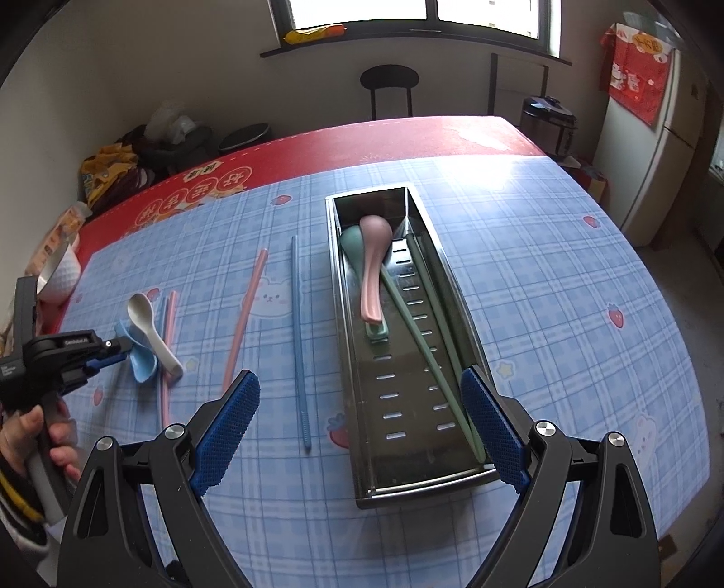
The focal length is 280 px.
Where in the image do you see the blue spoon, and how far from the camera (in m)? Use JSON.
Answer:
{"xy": [140, 362], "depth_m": 0.232}

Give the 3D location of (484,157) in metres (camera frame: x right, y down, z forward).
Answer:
(0.212, -0.237, 0.384)

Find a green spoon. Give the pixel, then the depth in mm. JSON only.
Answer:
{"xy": [352, 244], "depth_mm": 270}

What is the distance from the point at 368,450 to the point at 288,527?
0.087 meters

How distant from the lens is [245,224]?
1.141 ft

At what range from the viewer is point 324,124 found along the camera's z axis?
1.088m

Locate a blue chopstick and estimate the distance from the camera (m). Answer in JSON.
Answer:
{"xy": [298, 343], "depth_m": 0.234}

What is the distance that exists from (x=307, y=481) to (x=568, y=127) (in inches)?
53.81

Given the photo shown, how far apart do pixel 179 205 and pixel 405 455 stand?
0.532 m

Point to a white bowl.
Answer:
[61,271]

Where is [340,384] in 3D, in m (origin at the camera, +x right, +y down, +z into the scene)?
(-0.013, 0.065, 0.212)

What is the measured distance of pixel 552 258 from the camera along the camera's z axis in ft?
0.830

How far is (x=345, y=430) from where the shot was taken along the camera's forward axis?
7.49 inches

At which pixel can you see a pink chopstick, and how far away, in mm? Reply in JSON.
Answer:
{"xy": [246, 312], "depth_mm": 261}

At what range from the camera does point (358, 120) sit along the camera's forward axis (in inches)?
43.00

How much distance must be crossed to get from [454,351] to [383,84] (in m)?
1.167

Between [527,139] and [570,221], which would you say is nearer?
[570,221]

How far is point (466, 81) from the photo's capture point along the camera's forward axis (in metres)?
0.947

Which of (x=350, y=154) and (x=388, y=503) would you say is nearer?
(x=388, y=503)

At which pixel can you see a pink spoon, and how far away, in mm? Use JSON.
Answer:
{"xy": [373, 253], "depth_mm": 260}

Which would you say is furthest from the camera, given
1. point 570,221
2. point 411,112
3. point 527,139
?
point 411,112

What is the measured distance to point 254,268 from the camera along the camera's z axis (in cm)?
29.4

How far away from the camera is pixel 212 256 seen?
322mm
